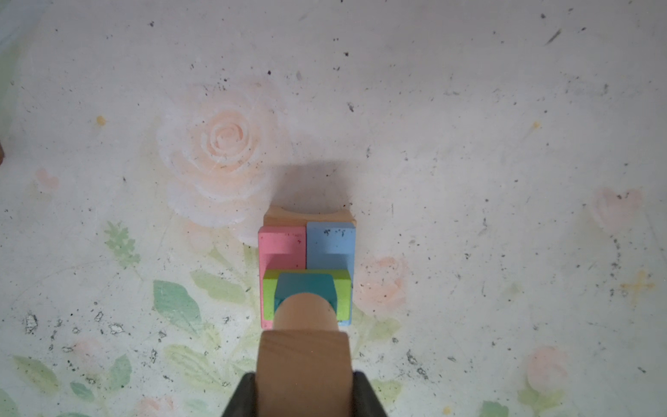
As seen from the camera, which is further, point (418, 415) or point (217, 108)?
point (418, 415)

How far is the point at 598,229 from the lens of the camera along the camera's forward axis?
0.235 meters

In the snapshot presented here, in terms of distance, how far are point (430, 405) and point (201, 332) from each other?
0.205 m

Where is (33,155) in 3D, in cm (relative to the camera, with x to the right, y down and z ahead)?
(-21.2, -3.6, 18.4)

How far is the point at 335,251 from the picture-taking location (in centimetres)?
17.2

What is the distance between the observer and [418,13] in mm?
195

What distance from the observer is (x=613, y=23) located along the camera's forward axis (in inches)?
8.20

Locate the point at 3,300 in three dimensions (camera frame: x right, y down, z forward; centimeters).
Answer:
(-26.4, 6.8, 20.0)

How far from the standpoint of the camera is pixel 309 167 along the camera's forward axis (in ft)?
0.675

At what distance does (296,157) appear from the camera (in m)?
0.203

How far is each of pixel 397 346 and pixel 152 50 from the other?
10.64 inches

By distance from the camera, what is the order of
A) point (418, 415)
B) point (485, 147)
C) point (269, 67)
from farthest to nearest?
point (418, 415)
point (485, 147)
point (269, 67)

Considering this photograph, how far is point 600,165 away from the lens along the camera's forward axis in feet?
0.740

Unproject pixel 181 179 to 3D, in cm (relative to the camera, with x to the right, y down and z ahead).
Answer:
(-11.0, -1.9, 19.8)

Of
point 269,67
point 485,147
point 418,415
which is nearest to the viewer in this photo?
point 269,67

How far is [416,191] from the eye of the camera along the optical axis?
0.216 meters

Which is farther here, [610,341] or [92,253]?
[610,341]

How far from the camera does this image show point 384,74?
0.200 meters

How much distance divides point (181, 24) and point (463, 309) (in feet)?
0.912

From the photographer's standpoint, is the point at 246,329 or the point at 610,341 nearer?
the point at 246,329

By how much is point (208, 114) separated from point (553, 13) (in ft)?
0.751

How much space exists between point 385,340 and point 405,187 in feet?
0.386

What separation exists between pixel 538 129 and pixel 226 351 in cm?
27.9
